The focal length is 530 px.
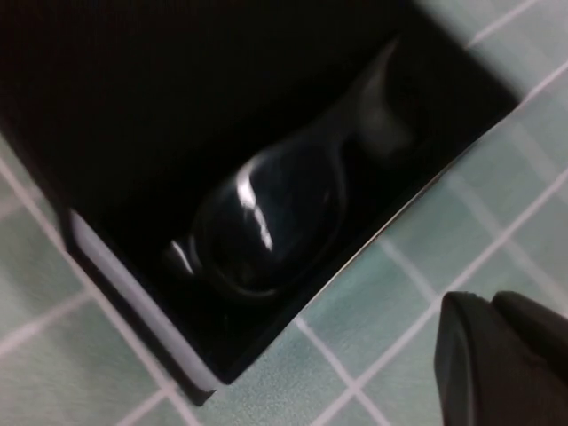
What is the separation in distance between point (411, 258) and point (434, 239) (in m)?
0.01

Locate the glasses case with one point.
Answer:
(133, 294)

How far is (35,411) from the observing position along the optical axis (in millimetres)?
145

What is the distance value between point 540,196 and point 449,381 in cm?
14.0

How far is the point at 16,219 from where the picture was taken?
164mm

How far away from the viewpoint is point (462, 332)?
0.10 metres

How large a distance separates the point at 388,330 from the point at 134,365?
0.08 metres

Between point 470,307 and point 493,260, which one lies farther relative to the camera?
point 493,260

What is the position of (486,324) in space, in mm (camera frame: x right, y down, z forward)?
(36, 18, 95)

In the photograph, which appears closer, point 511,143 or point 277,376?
point 277,376

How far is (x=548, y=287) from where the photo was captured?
20.0cm

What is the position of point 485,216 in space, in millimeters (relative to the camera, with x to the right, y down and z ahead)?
(78, -1, 207)

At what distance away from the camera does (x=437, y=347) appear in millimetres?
119

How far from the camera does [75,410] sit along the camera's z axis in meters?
0.15

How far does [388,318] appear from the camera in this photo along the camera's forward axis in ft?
0.59

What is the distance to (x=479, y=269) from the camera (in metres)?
0.20

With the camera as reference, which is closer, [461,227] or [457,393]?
[457,393]

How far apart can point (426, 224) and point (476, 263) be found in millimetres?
22
